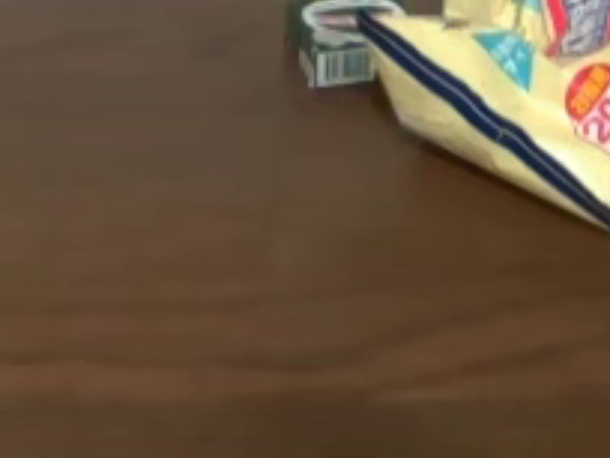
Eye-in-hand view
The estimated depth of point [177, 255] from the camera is 15.2 inches.
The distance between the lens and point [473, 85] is 16.0 inches.
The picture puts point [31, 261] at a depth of 15.0 inches.
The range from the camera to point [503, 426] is 12.8 inches.
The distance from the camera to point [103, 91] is 19.3 inches.
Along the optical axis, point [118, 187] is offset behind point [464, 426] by 3.9 inches.
